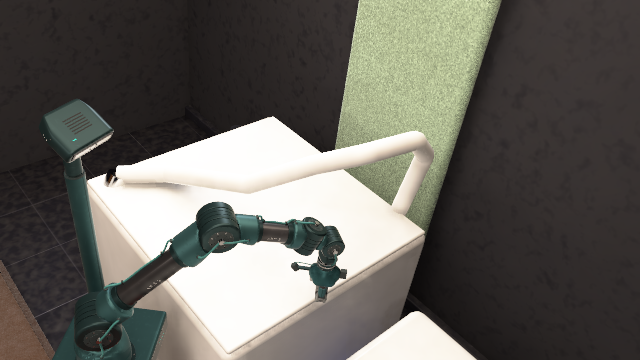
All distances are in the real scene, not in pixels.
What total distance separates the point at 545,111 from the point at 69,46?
8.938 feet

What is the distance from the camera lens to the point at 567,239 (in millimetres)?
2207

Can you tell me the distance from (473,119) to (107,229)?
1535 millimetres

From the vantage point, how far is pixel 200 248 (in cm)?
149.4

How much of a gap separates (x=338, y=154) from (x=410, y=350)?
0.66 m

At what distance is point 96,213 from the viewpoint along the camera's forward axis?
2.25 m

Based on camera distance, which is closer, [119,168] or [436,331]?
[436,331]

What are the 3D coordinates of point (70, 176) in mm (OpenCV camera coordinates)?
(-655, -9, 1491)

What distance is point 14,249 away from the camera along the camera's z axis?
3060mm

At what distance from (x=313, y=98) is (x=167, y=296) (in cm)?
152.5

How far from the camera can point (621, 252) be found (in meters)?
2.06

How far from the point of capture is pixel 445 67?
222.7 cm

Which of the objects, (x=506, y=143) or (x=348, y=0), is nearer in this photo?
(x=506, y=143)

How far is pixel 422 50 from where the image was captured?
2284mm

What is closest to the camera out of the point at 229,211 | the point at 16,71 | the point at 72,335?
the point at 229,211

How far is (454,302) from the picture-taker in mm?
2815

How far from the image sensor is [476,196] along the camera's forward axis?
8.124ft

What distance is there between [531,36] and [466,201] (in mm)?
794

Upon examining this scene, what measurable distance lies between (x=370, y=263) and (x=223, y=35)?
2088mm

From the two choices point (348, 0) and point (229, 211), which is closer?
point (229, 211)

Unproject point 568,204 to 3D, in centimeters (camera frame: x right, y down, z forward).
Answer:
(94.2, 9.3, 215.1)

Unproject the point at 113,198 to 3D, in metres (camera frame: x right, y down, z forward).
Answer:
(-0.794, 0.071, 2.183)

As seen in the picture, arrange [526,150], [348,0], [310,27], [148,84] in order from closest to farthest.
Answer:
1. [526,150]
2. [348,0]
3. [310,27]
4. [148,84]
